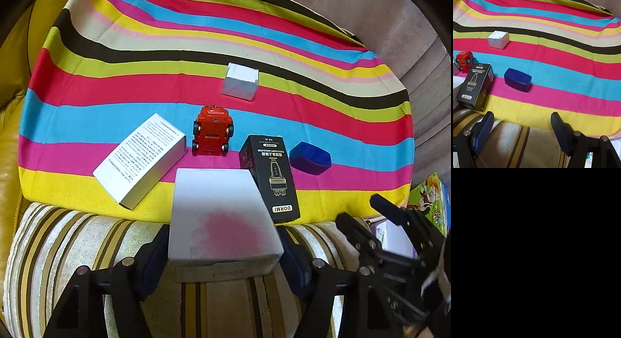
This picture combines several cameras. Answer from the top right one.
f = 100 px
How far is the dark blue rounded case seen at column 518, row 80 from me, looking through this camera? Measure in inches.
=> 6.9 in.
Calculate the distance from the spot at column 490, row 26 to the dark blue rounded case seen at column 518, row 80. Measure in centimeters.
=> Straight line: 29.6 cm.
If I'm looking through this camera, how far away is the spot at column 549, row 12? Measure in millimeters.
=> 428 mm or so.
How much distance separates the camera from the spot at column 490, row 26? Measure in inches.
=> 12.5 in from the camera.
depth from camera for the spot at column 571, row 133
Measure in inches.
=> It's 3.1 in away.
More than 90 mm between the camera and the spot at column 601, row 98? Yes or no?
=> yes
